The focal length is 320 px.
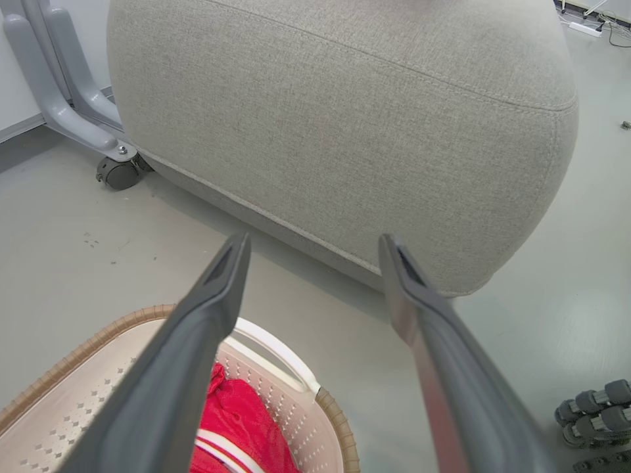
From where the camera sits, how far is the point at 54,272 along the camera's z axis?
1.419ft

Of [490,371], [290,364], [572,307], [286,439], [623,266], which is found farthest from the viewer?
[623,266]

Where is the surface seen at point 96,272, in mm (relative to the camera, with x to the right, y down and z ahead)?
(-312, 51, 444)

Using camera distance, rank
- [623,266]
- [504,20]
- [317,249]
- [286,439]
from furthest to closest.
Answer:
[623,266], [317,249], [286,439], [504,20]

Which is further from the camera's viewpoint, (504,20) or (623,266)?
(623,266)

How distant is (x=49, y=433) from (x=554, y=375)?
605 mm

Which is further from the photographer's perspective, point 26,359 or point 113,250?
point 113,250

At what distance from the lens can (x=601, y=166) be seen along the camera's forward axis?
2.858ft

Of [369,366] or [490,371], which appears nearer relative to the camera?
[490,371]

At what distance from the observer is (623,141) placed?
0.984m

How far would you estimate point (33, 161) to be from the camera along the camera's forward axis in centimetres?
55.7

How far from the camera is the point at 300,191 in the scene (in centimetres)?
35.5

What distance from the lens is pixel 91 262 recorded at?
45.3 centimetres

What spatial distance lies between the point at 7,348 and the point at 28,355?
2.9 centimetres

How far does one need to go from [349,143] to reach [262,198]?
0.142m

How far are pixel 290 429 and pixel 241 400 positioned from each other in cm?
5.6

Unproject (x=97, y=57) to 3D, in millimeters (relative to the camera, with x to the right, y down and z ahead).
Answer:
(-423, -349, 586)

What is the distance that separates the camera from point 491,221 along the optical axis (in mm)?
297

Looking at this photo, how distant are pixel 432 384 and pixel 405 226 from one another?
10.44 inches

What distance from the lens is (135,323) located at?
26.4 centimetres

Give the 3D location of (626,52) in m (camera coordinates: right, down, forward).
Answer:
(1.444, -0.851, 1.423)

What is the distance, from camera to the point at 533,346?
0.497m

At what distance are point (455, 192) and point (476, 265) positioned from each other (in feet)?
0.317
